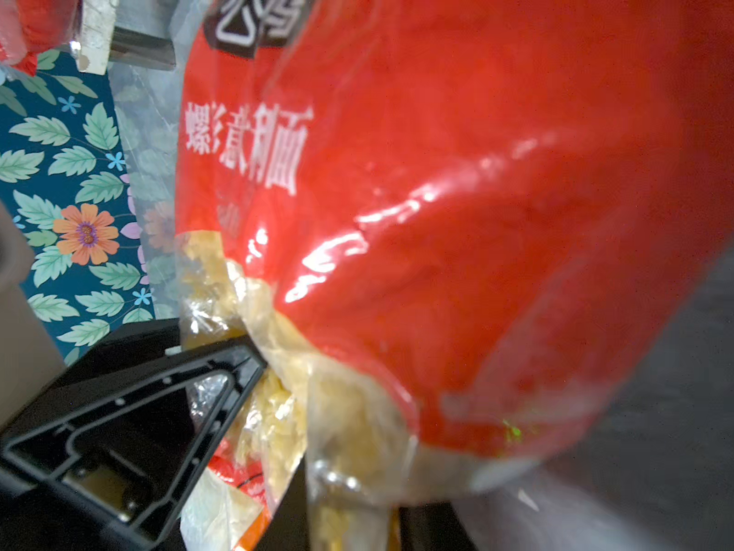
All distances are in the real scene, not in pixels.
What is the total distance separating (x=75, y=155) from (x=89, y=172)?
0.103ft

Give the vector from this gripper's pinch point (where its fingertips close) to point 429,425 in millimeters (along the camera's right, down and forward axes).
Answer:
(17, -16, -26)

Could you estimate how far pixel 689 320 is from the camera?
0.066 metres

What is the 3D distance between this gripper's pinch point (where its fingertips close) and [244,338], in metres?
0.051

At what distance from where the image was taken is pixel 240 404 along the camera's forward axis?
0.113m

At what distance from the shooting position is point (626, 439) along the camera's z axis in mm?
78

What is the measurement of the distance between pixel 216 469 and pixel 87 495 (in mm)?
68

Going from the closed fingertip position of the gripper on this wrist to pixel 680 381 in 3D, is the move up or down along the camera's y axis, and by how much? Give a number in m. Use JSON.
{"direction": "up", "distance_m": 0.026}

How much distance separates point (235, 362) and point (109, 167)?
68.6 cm

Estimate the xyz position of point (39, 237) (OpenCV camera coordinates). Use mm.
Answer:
(-566, -62, 520)

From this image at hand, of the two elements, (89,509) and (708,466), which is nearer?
(708,466)

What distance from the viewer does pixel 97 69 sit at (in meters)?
0.234

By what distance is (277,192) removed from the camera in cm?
6.3

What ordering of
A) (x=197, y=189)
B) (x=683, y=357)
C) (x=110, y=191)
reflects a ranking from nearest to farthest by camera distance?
(x=683, y=357) < (x=197, y=189) < (x=110, y=191)

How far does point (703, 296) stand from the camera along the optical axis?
0.207 feet

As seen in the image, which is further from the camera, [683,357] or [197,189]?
[197,189]

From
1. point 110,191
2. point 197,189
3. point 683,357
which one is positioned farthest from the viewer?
point 110,191

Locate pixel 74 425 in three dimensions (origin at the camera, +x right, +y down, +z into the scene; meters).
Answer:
(-0.093, 0.045, 0.098)

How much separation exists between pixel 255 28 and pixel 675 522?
145mm

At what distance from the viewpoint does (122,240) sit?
1.960ft

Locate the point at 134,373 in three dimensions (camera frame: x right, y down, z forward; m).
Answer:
(-0.081, 0.032, 0.106)

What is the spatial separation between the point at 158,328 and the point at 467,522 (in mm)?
142

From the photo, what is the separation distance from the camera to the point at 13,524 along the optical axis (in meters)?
0.095

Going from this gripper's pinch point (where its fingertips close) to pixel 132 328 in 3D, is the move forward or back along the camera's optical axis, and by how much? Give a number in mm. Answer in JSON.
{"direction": "forward", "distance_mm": 48}

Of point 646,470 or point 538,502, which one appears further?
point 538,502

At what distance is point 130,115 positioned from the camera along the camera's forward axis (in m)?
0.435
